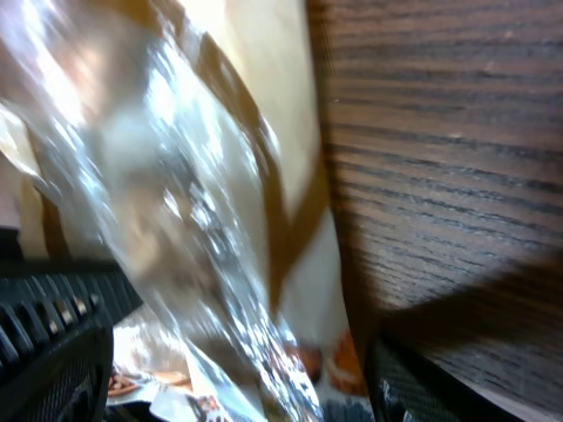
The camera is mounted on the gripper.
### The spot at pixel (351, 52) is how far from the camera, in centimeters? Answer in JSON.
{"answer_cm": 6.5}

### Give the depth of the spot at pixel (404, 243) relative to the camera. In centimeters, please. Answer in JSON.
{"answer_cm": 8.0}

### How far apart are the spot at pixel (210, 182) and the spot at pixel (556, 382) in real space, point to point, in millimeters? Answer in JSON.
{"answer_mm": 78}

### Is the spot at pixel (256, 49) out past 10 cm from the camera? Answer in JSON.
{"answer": false}

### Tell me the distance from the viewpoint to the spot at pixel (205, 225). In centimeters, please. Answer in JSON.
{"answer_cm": 9.2}

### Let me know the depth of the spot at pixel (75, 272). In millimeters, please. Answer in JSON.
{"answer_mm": 111}

